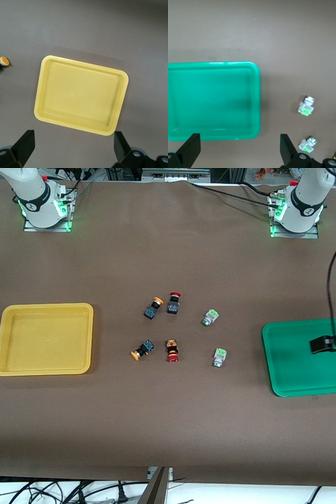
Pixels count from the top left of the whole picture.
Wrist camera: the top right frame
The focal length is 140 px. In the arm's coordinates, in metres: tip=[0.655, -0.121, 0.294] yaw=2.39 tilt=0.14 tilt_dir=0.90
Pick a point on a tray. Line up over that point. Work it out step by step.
Tray: at (205, 98)
Going straight down, the gripper lands at: (245, 84)
Error right in the picture ~ -0.136 m
Error up in the picture ~ -0.046 m
Picture right, in the arm's axes = (cos(yaw), sin(yaw)) = (cos(2.39), sin(2.39)) = (-0.731, 0.683)
Picture up, in the arm's axes = (-sin(yaw), cos(yaw)) = (-0.683, -0.731)
Move = error right * picture right + error up * picture up = -0.136 * (-0.731, 0.683) + (-0.046) * (-0.683, -0.731) = (0.131, -0.059) m
Target = tip + move = (0.655, -0.121) + (0.131, -0.059) = (0.786, -0.180) m
Distance to move = sqrt(0.131**2 + (-0.059)**2) = 0.144 m
Lined up to begin with (within 0.02 m)? 0.144 >= 0.02, so no
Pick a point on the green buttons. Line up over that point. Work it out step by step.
Green buttons: at (306, 105)
Going straight down, the gripper lands at: (245, 84)
Error right in the picture ~ 0.206 m
Error up in the picture ~ -0.072 m
Picture right, in the arm's axes = (cos(yaw), sin(yaw)) = (cos(2.39), sin(2.39)) = (-0.731, 0.683)
Picture up, in the arm's axes = (-sin(yaw), cos(yaw)) = (-0.683, -0.731)
Move = error right * picture right + error up * picture up = 0.206 * (-0.731, 0.683) + (-0.072) * (-0.683, -0.731) = (-0.101, 0.193) m
Target = tip + move = (0.655, -0.121) + (-0.101, 0.193) = (0.554, 0.072) m
Distance to move = sqrt((-0.101)**2 + 0.193**2) = 0.218 m
Lined up to begin with (within 0.02 m)? 0.218 >= 0.02, so no
